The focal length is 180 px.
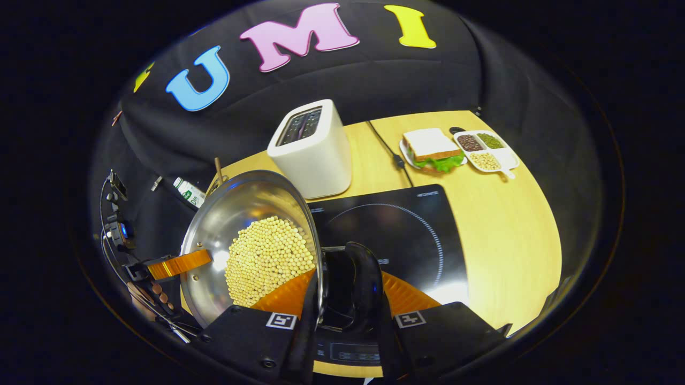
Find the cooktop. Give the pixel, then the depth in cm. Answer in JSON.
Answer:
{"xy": [406, 230], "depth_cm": 23.2}

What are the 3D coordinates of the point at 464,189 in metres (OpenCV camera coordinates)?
(0.242, -0.018, 0.284)

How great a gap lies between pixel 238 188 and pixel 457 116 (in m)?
0.647

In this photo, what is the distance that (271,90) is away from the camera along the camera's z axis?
47.7 centimetres

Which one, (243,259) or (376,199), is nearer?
(243,259)

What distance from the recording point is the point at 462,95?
0.519 m

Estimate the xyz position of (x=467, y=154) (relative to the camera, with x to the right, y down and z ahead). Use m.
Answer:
(0.287, -0.110, 0.310)

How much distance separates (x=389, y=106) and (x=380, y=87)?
0.104 metres

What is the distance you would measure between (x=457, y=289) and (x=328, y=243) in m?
0.208

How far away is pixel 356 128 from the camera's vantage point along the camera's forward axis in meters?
0.537

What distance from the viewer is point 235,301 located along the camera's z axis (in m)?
0.175

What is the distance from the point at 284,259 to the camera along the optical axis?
0.190 metres

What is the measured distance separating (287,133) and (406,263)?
0.334m

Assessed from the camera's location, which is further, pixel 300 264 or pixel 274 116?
pixel 274 116

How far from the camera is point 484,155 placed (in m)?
0.288

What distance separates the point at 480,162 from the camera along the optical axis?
28.5 cm

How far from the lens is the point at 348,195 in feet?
1.242
